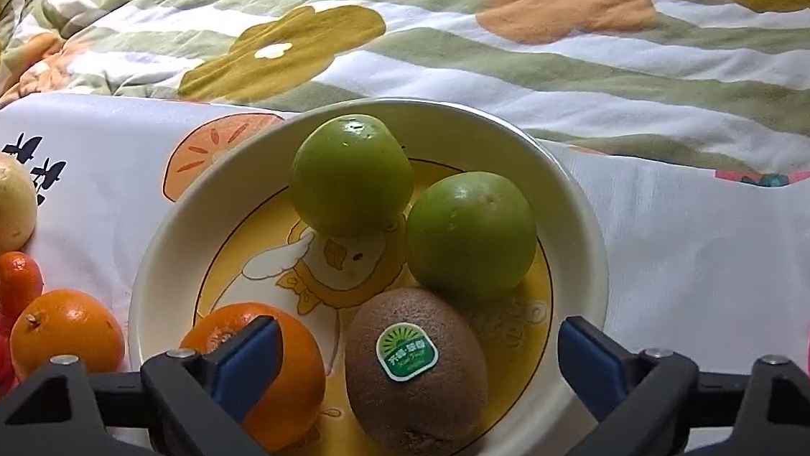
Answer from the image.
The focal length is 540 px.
true distance the bowl seen at x=582, y=217 to the kiwi seen at x=418, y=371: 90 mm.
the kiwi est. width: 47 mm.
the kiwi depth value: 165 mm.
sensor-to-bowl distance: 205 mm.
